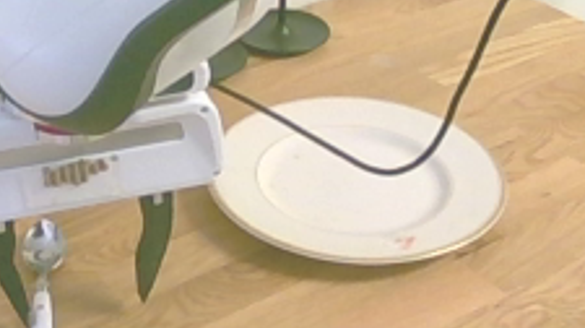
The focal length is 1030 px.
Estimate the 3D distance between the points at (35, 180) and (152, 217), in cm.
9.2
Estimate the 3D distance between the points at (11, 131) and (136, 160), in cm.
8.6
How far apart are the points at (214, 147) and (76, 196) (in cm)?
9.7
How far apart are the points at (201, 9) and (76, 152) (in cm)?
24.9
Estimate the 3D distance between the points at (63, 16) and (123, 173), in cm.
23.3
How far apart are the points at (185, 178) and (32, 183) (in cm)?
10.4
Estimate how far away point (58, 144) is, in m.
0.654
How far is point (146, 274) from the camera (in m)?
0.738
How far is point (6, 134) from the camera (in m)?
0.637
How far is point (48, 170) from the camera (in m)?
0.660
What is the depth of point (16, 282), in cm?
71.0
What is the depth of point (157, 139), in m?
0.672
